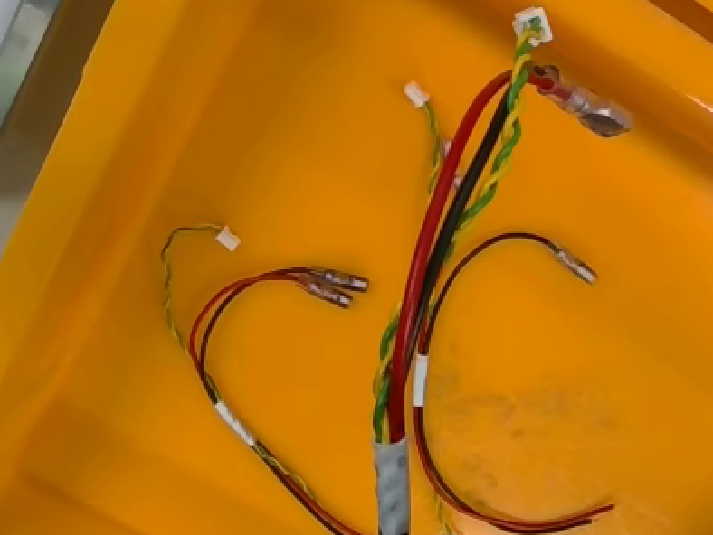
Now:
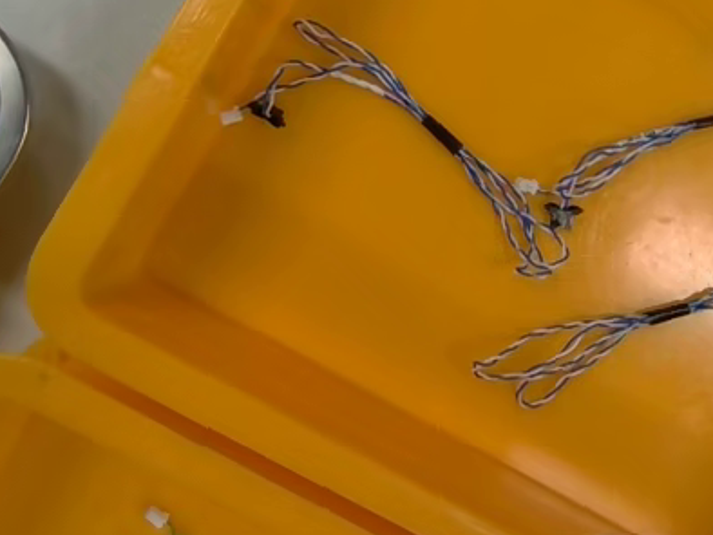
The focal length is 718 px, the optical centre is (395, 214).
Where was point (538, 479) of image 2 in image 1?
out of view
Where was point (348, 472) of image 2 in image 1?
out of view
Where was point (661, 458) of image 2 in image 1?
out of view
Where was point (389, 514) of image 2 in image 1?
out of view
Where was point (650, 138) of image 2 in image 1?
out of view
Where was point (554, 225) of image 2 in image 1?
out of view
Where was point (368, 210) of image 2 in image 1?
out of view
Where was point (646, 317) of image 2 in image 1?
out of view
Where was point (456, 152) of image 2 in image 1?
out of view
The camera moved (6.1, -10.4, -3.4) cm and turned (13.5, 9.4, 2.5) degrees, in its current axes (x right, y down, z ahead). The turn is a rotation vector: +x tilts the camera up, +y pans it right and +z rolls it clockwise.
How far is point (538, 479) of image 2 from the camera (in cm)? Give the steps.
In image 1: out of view, so can't triangulate
Depth by eye ≈ 30.7 cm
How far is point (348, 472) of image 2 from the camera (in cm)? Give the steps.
In image 1: out of view, so can't triangulate
Depth by eye ≈ 23.3 cm
